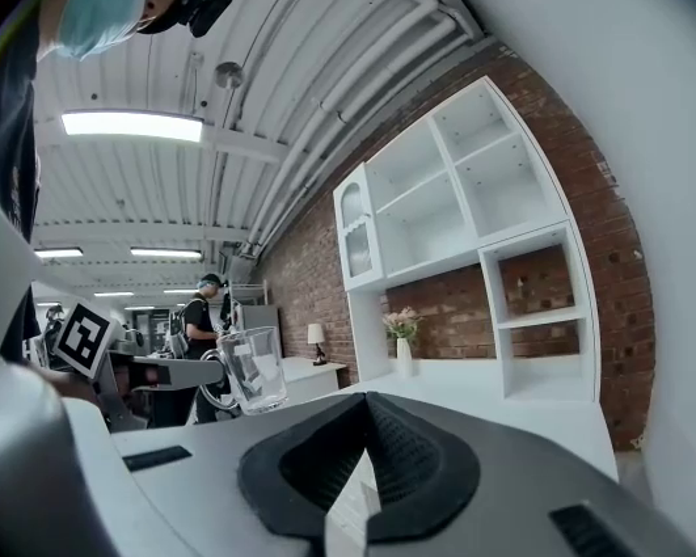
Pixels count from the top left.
- What's the camera's distance to the spot at (481,160)?
A) 57.5 centimeters
B) 116.5 centimeters
C) 28.4 centimeters
- A
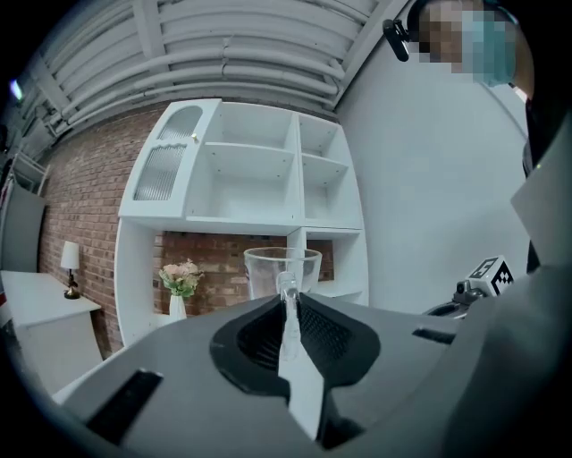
- What's the camera's distance to the spot at (379,134)?
A) 119.0 centimeters
B) 188.7 centimeters
C) 75.1 centimeters
D) 299.2 centimeters
- C
